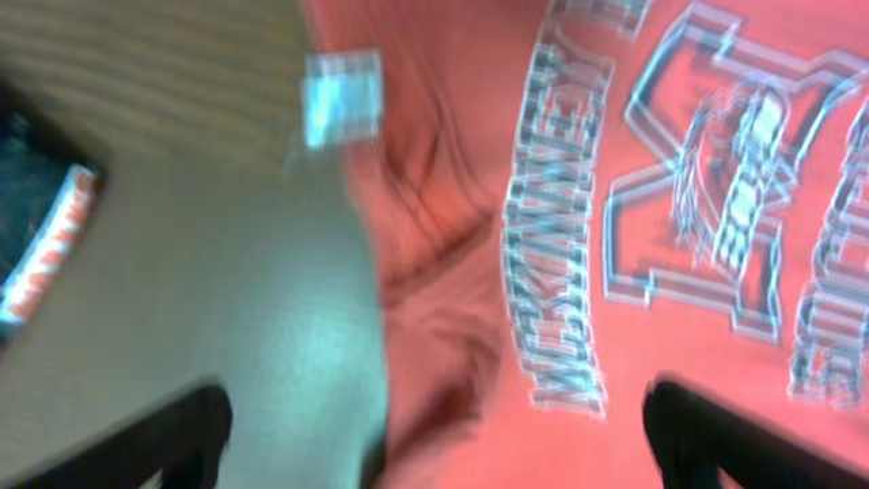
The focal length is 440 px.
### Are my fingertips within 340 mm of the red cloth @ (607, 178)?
Yes

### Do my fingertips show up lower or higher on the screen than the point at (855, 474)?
Higher

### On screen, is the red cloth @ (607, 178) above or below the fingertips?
Above

